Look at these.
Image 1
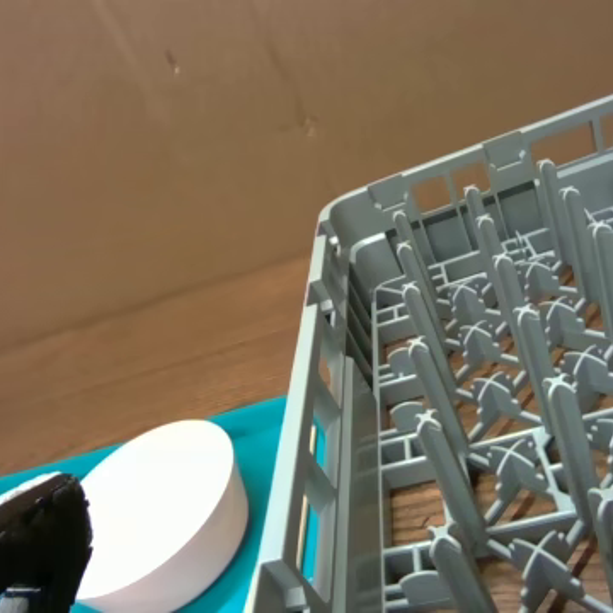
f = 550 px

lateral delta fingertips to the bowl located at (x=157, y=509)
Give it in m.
left 0.107 m

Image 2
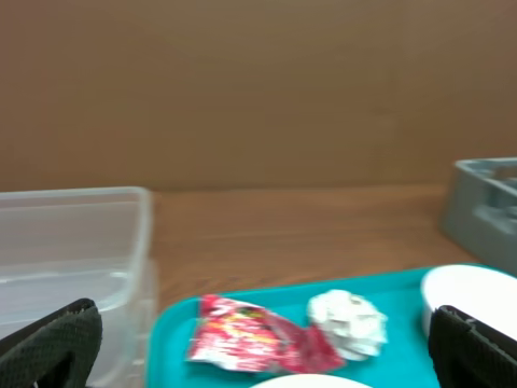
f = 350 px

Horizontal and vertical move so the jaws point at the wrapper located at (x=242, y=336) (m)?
left 0.020 m / down 0.176 m

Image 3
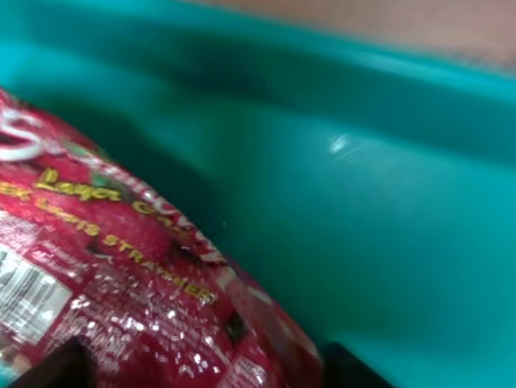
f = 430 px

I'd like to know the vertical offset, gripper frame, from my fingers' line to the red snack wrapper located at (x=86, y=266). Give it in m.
up 0.028 m

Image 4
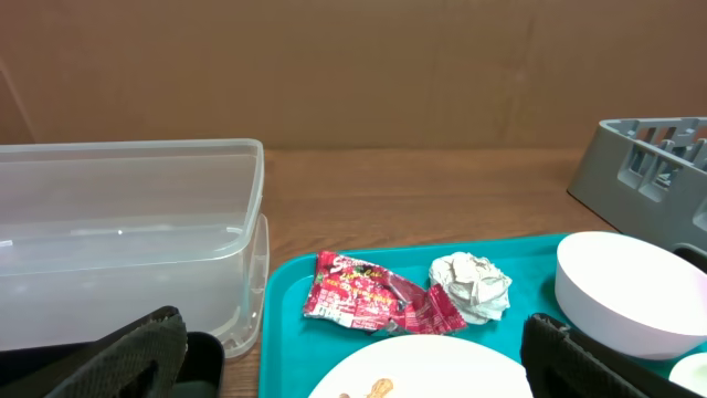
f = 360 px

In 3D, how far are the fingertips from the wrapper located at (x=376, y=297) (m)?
0.216 m

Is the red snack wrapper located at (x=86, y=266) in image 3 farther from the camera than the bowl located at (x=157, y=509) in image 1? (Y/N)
N

